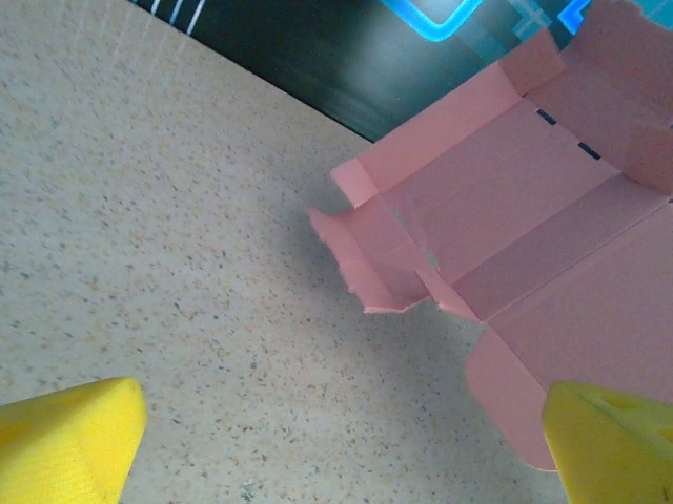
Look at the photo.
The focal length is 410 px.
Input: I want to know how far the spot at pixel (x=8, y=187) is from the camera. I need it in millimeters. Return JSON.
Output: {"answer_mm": 227}
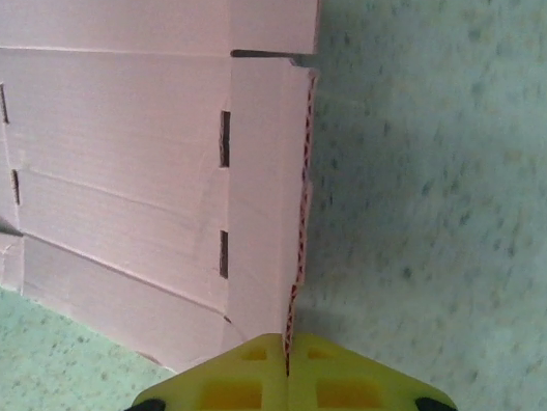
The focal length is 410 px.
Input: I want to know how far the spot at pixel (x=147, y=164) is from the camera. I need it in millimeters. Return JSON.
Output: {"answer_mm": 172}
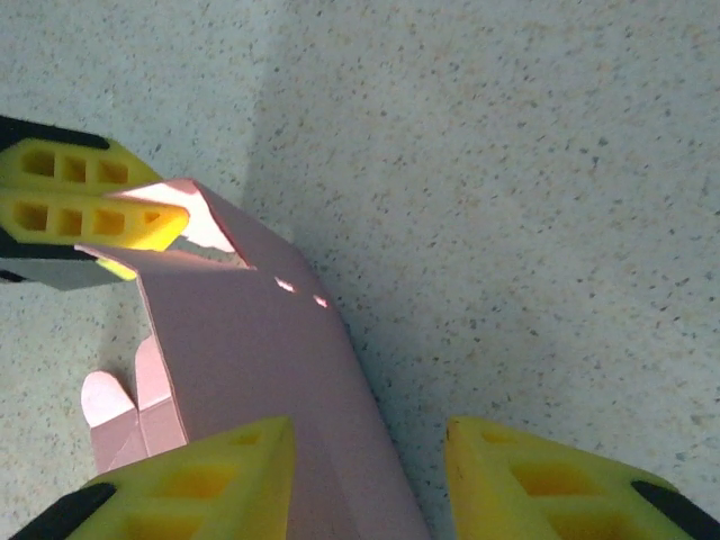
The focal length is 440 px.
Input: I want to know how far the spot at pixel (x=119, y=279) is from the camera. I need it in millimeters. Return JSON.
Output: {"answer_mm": 183}
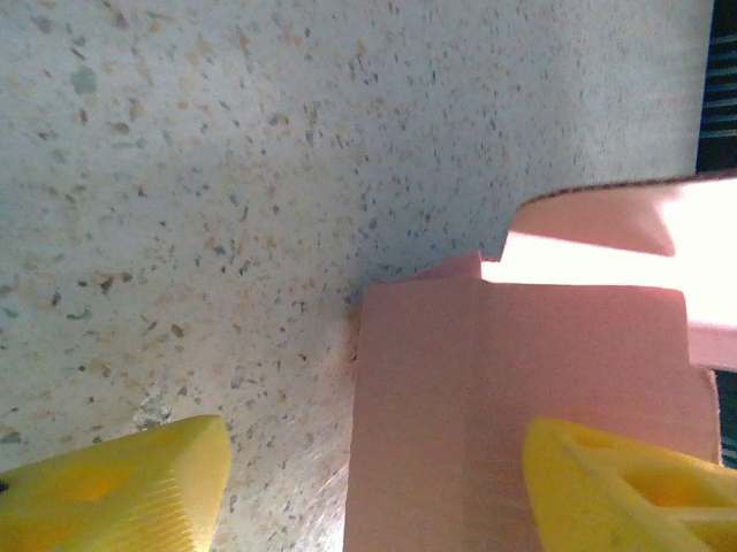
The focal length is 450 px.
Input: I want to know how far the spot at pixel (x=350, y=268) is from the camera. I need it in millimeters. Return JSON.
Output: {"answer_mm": 141}
